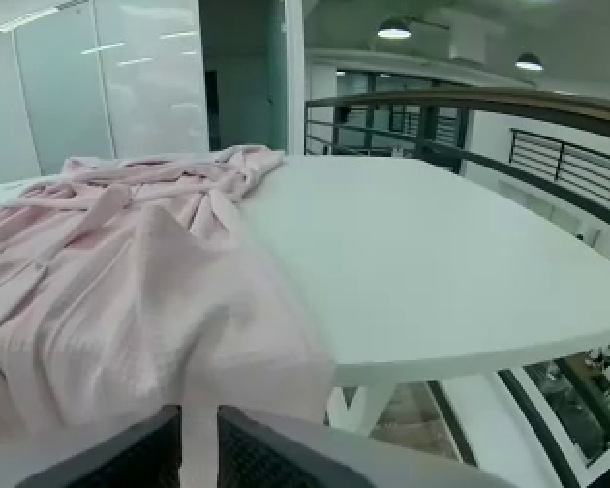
### Please identify which of the spot at pixel [425, 434] and the spot at pixel [192, 33] is nearest the camera. Return JSON.
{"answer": "spot at pixel [425, 434]"}

### From where the camera sits, does the spot at pixel [97, 152] lie nearer than the spot at pixel [332, 55]? Return JSON.
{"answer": true}

### How far away does the spot at pixel [150, 153] sit from the point where this was shot (centimetres)? Return JSON.
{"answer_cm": 297}

### Kindly provide the distance between the spot at pixel [425, 434] and the spot at pixel [173, 121]. [centimetres] Return JSON.
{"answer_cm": 339}

### What is the distance between the camera and the spot at pixel [57, 31] (centimetres)? Return JSON.
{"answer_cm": 209}

### How far is the spot at pixel [173, 121] from me, looking through this camera (centimetres)? Return JSON.
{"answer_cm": 290}

